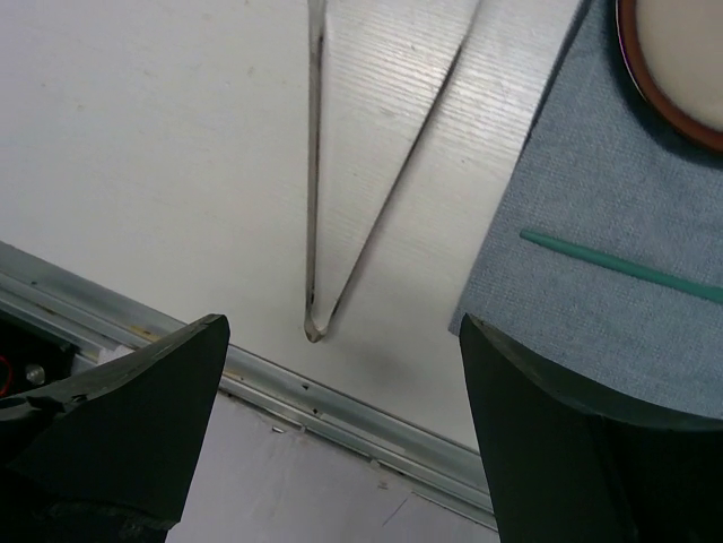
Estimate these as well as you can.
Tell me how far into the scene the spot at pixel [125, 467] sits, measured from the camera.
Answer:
0.087 m.
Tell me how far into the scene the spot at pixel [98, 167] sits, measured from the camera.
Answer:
0.346 m.
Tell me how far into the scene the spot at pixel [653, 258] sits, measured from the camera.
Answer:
0.289 m.
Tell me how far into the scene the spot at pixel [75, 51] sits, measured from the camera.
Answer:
0.330 m.
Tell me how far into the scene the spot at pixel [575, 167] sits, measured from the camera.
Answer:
0.287 m.
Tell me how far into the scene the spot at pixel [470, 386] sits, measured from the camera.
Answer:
0.139 m.
